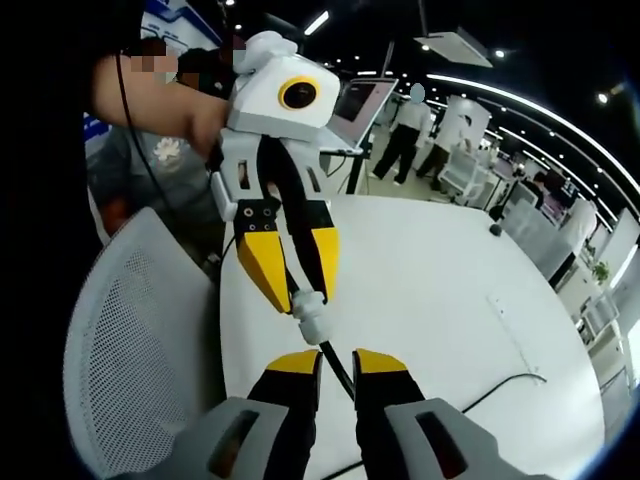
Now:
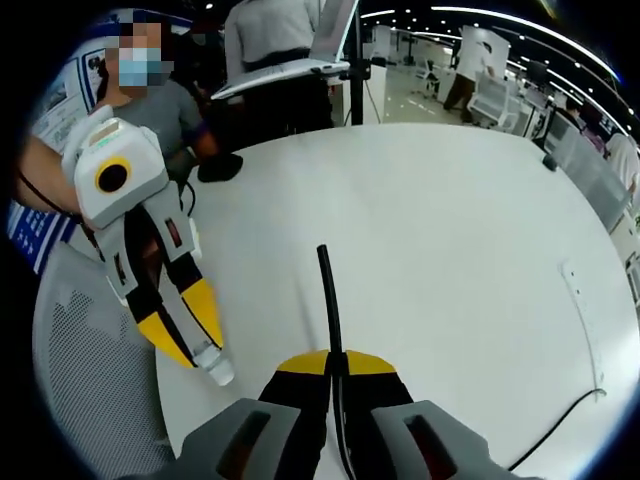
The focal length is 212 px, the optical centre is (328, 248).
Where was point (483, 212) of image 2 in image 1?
[429, 261]
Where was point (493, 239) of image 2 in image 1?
[434, 276]
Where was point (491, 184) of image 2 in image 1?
[438, 245]
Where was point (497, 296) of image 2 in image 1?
[435, 304]
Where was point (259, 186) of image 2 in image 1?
hidden
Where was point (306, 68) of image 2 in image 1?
[335, 148]
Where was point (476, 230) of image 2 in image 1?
[423, 270]
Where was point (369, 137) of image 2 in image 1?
[361, 205]
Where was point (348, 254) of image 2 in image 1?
[352, 273]
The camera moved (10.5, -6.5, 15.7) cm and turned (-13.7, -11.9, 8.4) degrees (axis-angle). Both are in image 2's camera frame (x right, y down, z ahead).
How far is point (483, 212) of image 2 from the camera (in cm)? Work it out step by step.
Same point in image 1: (429, 261)
Lens distortion: too large to triangulate
Depth ~ 25.1 cm
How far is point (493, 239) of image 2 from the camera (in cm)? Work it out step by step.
Same point in image 1: (434, 276)
Lens distortion: too large to triangulate
Depth ~ 22.3 cm
